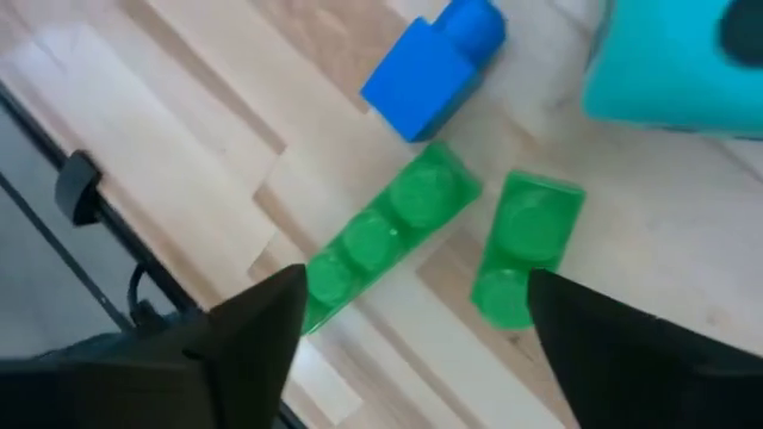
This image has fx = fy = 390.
- How much further along its pointing direction must the tool tip go to reach the level of the short green brick located at (525, 243)? Tell me briefly.
- 1.4 inches in the pointing direction.
- How much further along its pointing direction must the tool tip go to reach the level of the long green brick located at (382, 240)? Tell me briefly.
- 2.2 inches in the pointing direction.
- How much further along its pointing direction must the tool tip go to reach the level of the blue brick located at (432, 64)? Tell me briefly.
- 2.5 inches in the pointing direction.
- What's the planar correction from the current tool axis to the blue brick located at (432, 64)? Answer in a sentence.
- Correction is 0.3 inches to the right and 2.3 inches up.
- Is the closest approach of the TCP's axis to the short green brick located at (525, 243) within 0.76 inches?
- no
- How far must I translate sideways so my jaws align with the long green brick located at (382, 240)? Answer in a sentence.
- I'd say 0.4 inches to the left.
